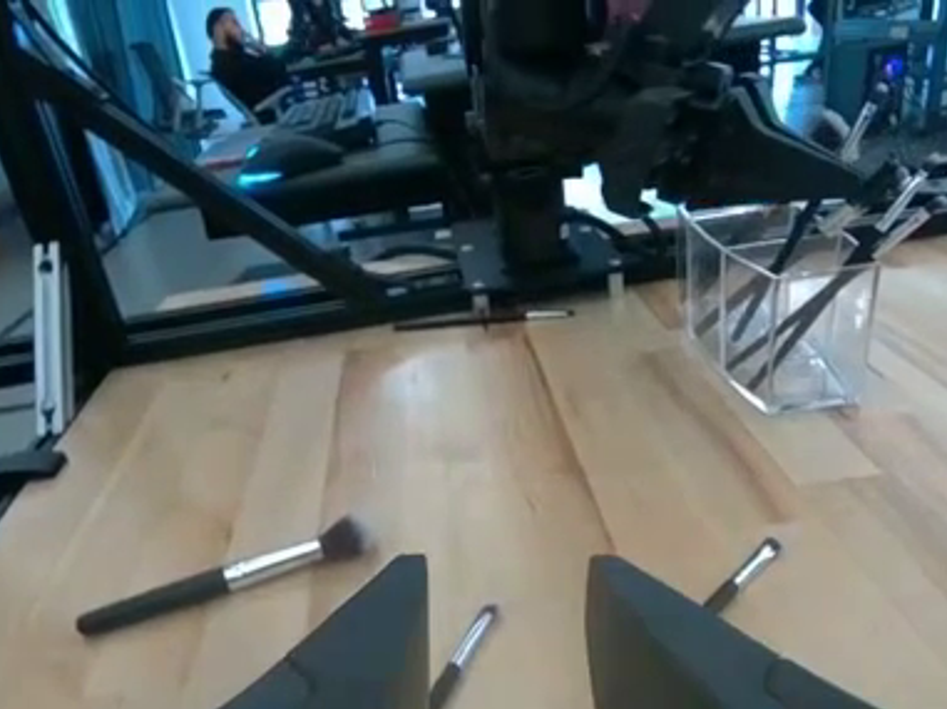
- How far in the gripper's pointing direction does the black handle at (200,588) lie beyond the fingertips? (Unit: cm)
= 22.7
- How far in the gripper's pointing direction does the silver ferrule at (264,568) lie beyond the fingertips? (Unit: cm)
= 23.9
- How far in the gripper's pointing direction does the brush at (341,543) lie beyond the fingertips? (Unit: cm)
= 24.8
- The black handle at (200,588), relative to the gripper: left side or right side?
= left
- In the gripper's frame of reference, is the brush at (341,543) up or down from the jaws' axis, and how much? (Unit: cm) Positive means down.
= 11.9
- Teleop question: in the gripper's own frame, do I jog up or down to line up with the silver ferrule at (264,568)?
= down
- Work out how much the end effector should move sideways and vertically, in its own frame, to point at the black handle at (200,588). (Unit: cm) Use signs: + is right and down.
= [-11.9, 13.1]
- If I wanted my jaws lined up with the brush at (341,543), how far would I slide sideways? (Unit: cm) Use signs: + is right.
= -5.6
